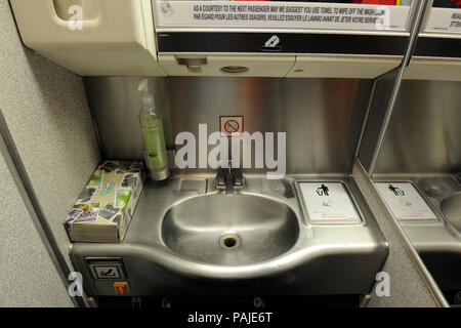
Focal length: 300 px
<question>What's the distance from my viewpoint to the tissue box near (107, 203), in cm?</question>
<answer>56.5 cm.</answer>
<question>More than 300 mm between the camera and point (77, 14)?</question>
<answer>Yes.</answer>
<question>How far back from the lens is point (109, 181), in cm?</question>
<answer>61.8 cm.</answer>
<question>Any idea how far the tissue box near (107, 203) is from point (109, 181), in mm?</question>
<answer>67 mm.</answer>
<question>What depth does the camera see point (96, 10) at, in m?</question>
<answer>0.392 m.</answer>
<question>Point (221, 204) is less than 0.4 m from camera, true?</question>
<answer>No.</answer>
